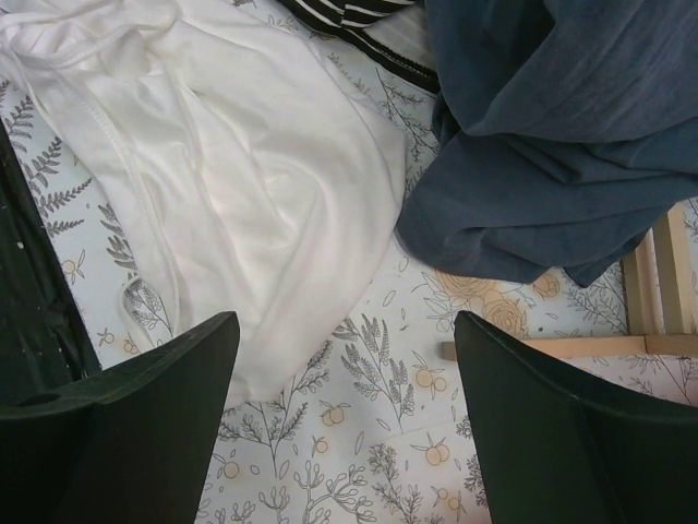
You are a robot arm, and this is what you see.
How much distance separates the camera from the spot at (x=80, y=161)? I need it in millimeters. Roughly is fine.
=> 276 millimeters.
Tell me how far into the scene the spot at (x=472, y=23) sits, measured from the camera. I need it in millimeters. Roughly is fine.
=> 231 millimeters.
how far between the spot at (x=194, y=397) and the spot at (x=230, y=346)
I need it in millimeters. Roughly is fine.
=> 33 millimeters.
Straight-line distance, the spot at (x=208, y=352) to the spot at (x=472, y=23)? I need it in millimeters. Roughly is fine.
=> 219 millimeters.
